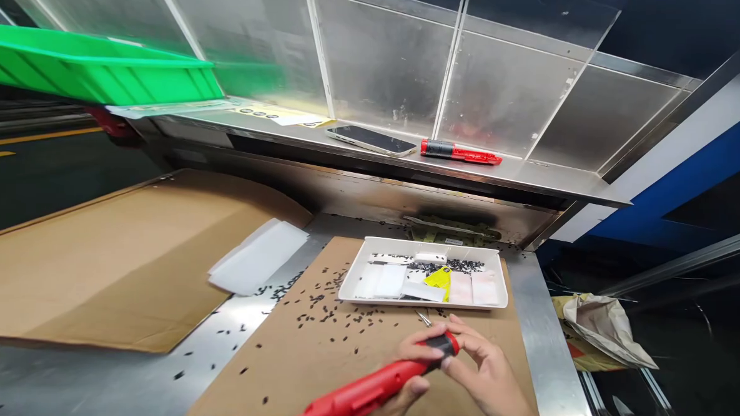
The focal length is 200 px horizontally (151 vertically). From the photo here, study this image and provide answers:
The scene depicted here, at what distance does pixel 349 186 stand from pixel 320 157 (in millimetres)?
118

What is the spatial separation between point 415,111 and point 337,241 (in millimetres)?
531

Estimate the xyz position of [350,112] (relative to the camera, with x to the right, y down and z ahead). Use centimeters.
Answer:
(-3.4, -26.3, 47.4)

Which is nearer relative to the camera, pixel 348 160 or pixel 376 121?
pixel 376 121

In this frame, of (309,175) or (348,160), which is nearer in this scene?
(348,160)

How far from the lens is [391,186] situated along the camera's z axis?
60.8 cm

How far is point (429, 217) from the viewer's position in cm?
64.6

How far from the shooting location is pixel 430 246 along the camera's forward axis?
21.65 inches

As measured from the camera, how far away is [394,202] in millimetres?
655

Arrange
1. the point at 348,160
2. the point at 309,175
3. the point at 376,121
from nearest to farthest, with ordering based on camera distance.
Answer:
1. the point at 376,121
2. the point at 348,160
3. the point at 309,175

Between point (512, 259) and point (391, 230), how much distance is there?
1.448 feet

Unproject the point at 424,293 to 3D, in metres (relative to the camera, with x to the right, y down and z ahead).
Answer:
(0.128, 0.282, 0.500)

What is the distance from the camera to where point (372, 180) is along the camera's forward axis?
0.623 meters

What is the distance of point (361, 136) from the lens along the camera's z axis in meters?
0.502

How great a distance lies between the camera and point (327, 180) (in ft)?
2.271

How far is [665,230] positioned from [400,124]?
1053 millimetres

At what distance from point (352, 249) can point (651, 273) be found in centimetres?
106.9

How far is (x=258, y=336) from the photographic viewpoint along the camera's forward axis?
516 millimetres

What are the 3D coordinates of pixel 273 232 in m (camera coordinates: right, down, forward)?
(-0.234, 0.086, 0.696)

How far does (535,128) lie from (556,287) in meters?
1.439

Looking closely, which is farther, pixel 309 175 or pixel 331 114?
pixel 309 175

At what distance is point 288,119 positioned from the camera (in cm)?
46.6

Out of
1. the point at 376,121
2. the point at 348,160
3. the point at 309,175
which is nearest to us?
the point at 376,121
